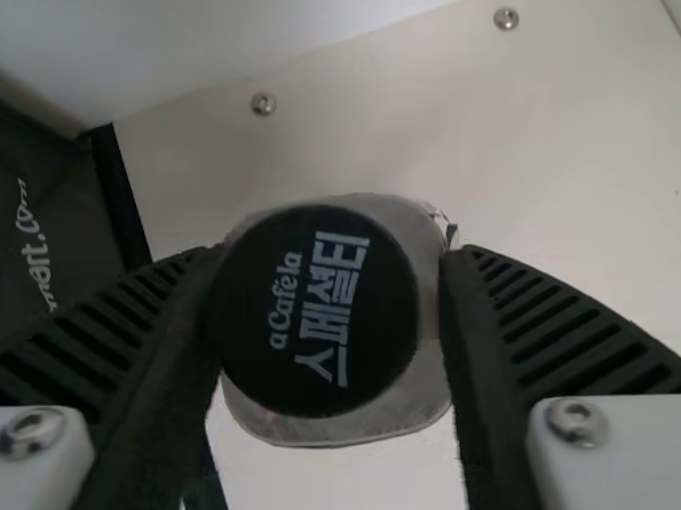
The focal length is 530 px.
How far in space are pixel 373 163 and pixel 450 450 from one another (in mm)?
140

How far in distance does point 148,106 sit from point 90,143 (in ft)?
0.118

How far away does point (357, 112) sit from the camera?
0.265 m

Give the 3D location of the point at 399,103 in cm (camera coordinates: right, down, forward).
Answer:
(3.1, -7.8, 26.4)

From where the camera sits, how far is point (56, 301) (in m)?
0.225

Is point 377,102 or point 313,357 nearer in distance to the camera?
point 313,357

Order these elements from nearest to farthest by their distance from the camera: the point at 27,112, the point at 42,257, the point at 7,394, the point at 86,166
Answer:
the point at 7,394 < the point at 42,257 < the point at 27,112 < the point at 86,166

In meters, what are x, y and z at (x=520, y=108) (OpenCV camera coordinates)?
(0.091, -0.074, 0.257)

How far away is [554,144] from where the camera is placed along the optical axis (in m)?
0.253

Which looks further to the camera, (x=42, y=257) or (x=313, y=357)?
(x=42, y=257)

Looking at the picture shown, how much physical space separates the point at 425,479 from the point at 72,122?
0.796 feet

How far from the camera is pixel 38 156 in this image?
24.3 centimetres

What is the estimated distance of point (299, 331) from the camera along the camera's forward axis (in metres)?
0.092

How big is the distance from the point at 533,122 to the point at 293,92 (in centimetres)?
12.4

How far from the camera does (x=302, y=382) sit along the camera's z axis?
92 millimetres

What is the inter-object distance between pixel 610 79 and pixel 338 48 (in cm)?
14.2

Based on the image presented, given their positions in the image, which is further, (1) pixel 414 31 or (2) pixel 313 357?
(1) pixel 414 31

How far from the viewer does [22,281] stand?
21.2 cm

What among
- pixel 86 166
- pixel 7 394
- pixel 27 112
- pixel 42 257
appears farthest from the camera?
pixel 86 166

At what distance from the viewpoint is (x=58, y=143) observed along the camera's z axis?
25.8 centimetres

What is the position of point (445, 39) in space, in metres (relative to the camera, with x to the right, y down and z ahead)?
(0.055, -0.113, 0.267)

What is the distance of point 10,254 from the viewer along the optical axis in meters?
0.210

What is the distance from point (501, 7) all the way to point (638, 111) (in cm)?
8.9
